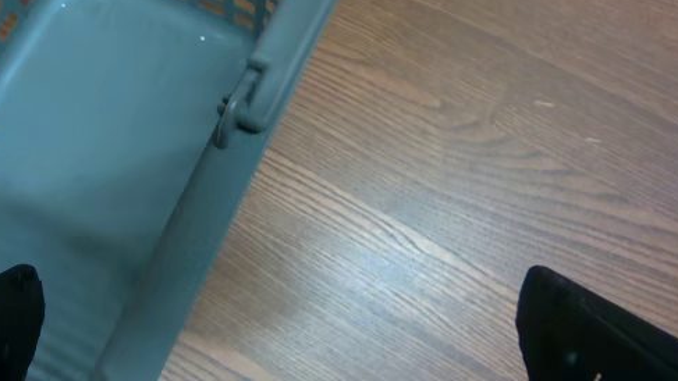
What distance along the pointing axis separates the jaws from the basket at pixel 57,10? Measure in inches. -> 14.0 in
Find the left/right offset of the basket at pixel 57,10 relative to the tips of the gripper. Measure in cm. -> 20.4 cm to the left
